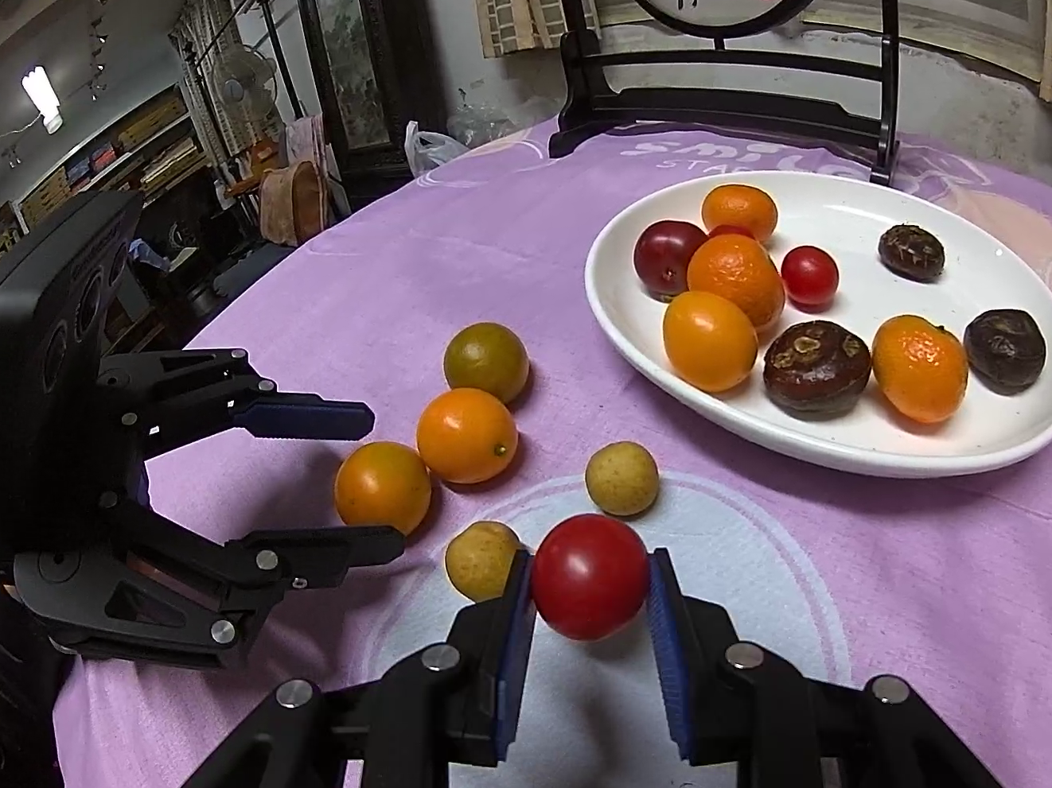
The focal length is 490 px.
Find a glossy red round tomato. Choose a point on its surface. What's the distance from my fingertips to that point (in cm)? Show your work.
Where the fingertips would meet: at (597, 576), depth: about 12.9 cm
Glossy red round tomato: at (592, 576), depth: about 10.6 cm
Ahead = object depth - fingertip depth = 10.6 - 12.9 = -2.3 cm
Right of the fingertips: about -0.1 cm
Down from the fingertips: about -0.7 cm
Total distance = sqrt(ahead^2 + right^2 + down^2) = sqrt((-2.3)^2 + (-0.1)^2 + (-0.7)^2) = 2.4 cm
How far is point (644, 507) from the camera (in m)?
0.162
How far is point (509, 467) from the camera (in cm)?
19.3
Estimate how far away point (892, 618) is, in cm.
12.5
